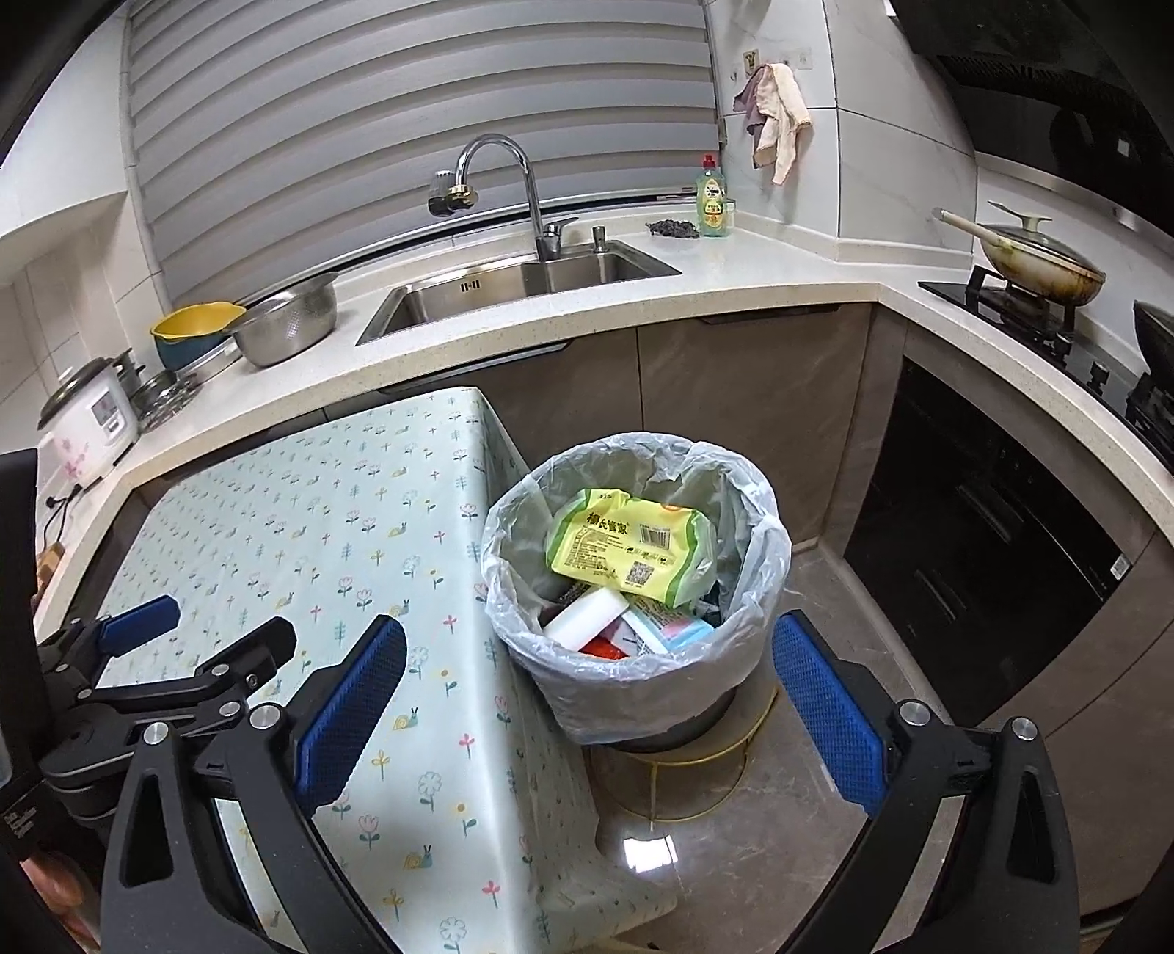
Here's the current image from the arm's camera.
Set the gripper width for the yellow-green package: how wide is it? Write numbers in words.
Eight centimetres
So how far away from us is the yellow-green package in this picture? Write numbers in words.
Forty-four centimetres
Compute the depth of the trash bin in camera coordinates. Write numbers in words.
Thirty-one centimetres
The trash bin at (601, 700) to the yellow-green package at (609, 538), how far? Write numbers in words.
Seventeen centimetres
